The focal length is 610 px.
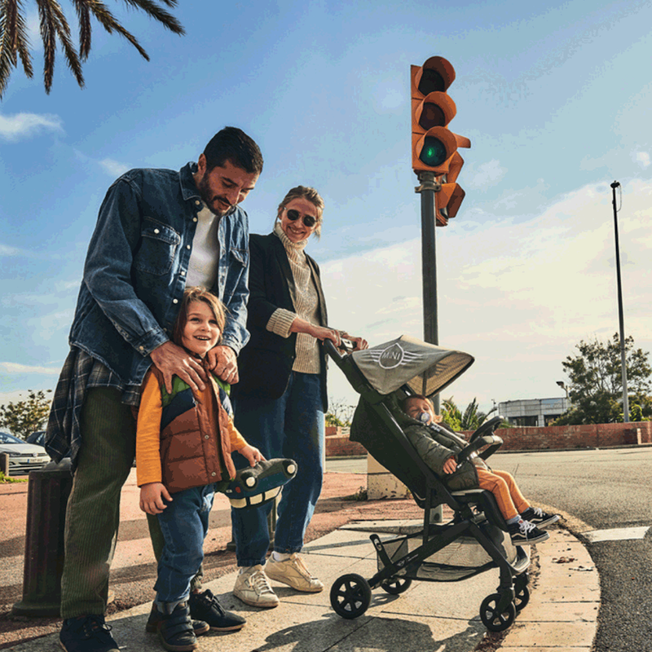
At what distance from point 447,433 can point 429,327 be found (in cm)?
150

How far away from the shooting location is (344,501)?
7969 mm

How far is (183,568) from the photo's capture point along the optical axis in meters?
2.33

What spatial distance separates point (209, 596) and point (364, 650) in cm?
73

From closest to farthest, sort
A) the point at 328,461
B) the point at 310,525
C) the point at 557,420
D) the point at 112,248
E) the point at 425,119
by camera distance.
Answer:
the point at 112,248 < the point at 425,119 < the point at 310,525 < the point at 328,461 < the point at 557,420

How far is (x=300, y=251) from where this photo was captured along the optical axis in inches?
146

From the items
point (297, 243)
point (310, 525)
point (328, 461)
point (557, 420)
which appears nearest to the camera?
point (297, 243)

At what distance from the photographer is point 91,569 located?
2.28 m

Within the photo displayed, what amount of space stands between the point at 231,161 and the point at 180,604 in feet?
5.90

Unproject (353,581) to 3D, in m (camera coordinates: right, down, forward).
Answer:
(0.13, 1.22, 2.93)

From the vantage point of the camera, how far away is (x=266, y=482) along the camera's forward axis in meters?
2.52

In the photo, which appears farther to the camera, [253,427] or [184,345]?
[253,427]

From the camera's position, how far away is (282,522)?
3.45 metres

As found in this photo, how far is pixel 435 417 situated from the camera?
3512mm

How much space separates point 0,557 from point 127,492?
533cm

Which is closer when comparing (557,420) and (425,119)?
(425,119)

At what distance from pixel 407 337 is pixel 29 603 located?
232 cm

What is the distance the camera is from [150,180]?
2.68 m

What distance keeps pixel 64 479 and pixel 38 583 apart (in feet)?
1.65

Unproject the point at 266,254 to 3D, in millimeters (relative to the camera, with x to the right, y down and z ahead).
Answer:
(-348, -415, 3574)

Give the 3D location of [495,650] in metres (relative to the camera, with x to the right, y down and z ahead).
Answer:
(0.69, 1.33, 2.52)

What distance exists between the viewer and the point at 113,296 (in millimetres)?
2389

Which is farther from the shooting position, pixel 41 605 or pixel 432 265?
pixel 432 265
